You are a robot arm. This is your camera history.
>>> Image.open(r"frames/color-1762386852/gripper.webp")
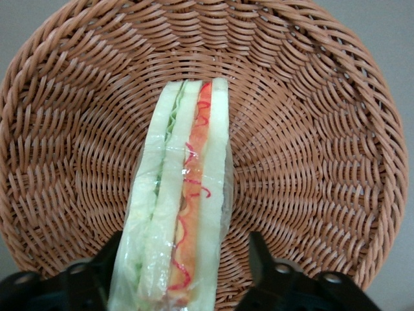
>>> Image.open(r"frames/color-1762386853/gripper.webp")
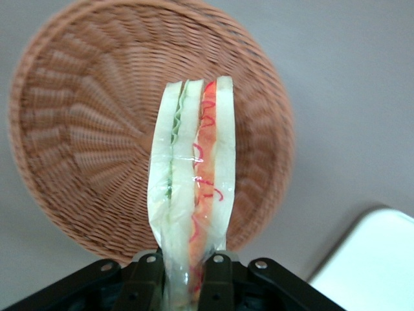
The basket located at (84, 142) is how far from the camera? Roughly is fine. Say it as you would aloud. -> thirty centimetres
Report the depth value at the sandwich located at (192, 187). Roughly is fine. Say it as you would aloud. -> thirteen centimetres
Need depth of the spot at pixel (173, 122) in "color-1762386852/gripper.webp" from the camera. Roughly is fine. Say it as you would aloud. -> sixteen centimetres
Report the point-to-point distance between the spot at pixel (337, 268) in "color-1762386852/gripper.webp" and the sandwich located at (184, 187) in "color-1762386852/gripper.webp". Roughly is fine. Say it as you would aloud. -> fifteen centimetres
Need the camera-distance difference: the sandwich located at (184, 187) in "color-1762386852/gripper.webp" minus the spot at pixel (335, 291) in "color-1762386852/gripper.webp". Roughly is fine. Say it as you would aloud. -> four centimetres
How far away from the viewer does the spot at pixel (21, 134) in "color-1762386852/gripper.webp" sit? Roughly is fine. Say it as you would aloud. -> eighteen centimetres
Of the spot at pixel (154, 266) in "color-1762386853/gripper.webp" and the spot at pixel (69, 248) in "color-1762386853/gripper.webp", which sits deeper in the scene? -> the spot at pixel (69, 248) in "color-1762386853/gripper.webp"
